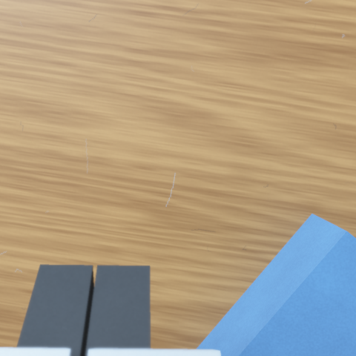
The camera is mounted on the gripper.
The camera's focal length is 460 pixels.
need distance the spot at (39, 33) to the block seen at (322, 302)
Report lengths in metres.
0.142 metres.
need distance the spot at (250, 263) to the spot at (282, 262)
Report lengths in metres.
0.015 metres.
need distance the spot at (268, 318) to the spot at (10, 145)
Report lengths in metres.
0.116 metres.
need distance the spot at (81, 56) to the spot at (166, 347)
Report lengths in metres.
0.122 metres.
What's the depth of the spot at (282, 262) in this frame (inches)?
7.0 inches.
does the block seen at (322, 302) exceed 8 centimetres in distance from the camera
Yes.
